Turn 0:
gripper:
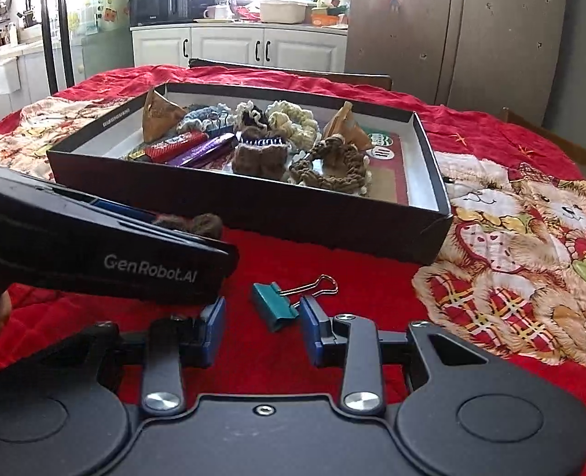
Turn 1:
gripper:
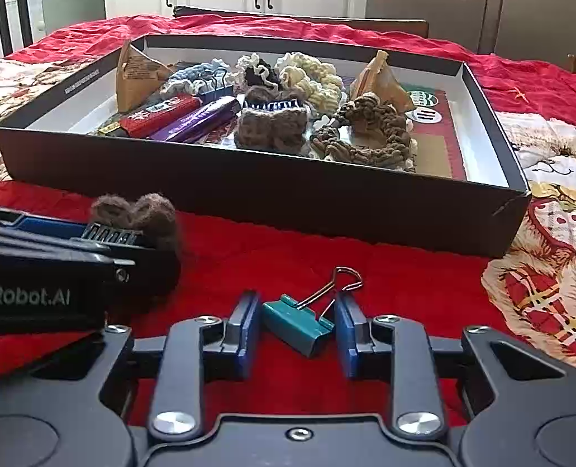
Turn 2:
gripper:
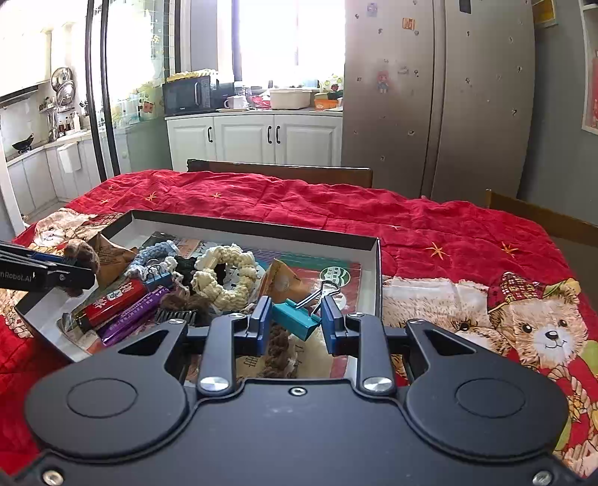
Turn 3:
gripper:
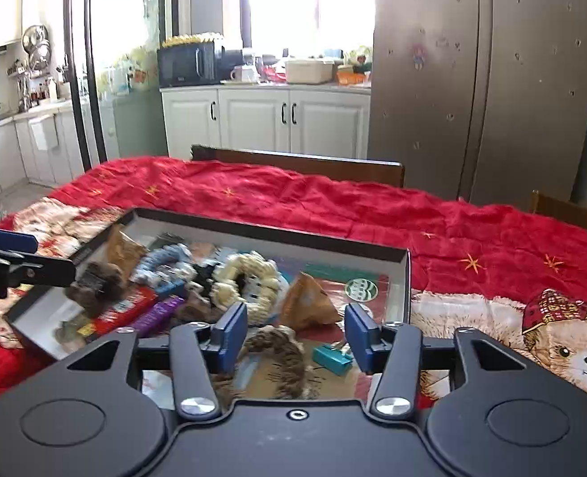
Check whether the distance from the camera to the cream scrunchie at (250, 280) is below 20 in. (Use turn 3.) yes
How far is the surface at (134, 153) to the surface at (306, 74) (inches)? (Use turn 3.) 49.8
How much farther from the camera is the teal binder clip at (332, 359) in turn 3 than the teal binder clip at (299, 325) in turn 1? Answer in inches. 3.0
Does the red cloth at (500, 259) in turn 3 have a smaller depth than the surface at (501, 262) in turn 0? no
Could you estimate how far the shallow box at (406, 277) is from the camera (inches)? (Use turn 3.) 10.8
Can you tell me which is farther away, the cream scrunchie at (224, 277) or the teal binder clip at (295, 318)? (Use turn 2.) cream scrunchie
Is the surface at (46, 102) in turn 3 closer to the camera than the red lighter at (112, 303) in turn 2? no
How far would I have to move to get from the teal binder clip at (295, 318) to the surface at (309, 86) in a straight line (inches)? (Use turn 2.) 76.3
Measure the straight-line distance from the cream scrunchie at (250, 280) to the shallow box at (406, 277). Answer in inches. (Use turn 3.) 5.3
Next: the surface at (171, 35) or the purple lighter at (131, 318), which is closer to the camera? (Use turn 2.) purple lighter at (131, 318)
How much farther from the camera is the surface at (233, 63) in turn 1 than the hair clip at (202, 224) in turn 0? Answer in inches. 7.4
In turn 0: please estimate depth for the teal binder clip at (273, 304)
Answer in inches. 6.9
